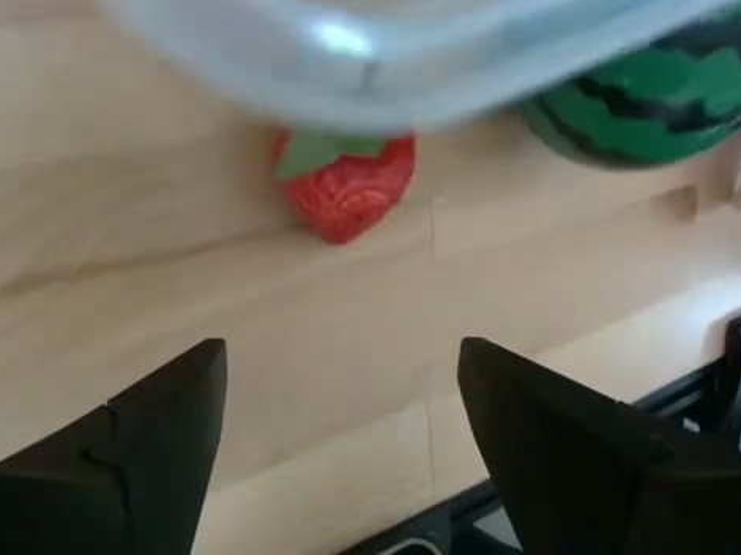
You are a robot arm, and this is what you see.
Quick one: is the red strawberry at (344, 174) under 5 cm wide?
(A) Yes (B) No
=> (A)
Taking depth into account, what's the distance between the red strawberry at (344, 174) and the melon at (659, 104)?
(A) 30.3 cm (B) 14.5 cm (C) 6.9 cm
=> (C)
